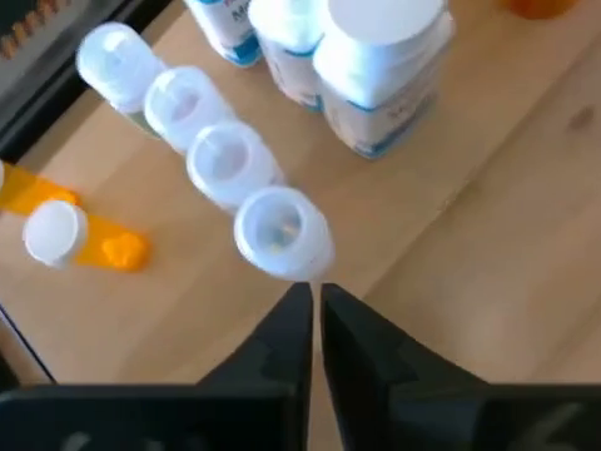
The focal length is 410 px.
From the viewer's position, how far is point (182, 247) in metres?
0.217

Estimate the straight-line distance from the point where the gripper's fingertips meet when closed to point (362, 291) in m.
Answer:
0.090

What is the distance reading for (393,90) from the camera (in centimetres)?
14.9

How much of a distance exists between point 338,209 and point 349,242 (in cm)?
1.7

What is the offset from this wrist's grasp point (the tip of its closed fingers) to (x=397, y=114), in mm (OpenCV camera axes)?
(36, -66, 61)

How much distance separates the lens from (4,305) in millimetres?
230

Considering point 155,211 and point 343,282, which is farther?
point 155,211

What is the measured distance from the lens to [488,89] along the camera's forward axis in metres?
0.205

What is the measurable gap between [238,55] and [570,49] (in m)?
0.166

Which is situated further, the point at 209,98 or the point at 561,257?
the point at 561,257

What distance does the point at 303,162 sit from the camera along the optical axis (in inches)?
8.43

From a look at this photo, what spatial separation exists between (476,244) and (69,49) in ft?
1.033

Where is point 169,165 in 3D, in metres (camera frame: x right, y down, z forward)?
(-0.075, -0.034, 0.229)

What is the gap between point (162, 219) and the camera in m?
0.223

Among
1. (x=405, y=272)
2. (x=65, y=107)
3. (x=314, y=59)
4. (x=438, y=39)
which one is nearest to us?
(x=438, y=39)

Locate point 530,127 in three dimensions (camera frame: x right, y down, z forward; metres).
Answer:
(0.134, -0.057, 0.243)

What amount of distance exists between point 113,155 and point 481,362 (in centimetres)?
24.0

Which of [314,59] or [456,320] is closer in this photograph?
[314,59]

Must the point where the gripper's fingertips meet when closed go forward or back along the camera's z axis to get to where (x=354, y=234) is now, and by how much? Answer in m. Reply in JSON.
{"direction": "forward", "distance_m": 0.091}

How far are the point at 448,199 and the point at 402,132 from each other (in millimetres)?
39

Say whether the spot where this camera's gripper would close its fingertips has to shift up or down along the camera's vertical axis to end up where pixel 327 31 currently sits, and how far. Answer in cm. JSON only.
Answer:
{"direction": "up", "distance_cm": 8.8}

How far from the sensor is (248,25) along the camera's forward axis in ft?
0.668

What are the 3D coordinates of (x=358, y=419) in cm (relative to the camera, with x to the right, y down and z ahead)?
(1.0, 3.4, 7.1)

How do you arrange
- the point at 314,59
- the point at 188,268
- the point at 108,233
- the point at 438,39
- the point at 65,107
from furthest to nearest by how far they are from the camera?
the point at 65,107
the point at 188,268
the point at 108,233
the point at 314,59
the point at 438,39

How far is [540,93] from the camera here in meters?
0.201

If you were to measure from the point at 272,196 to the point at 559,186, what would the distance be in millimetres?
176

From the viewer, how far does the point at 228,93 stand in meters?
0.230
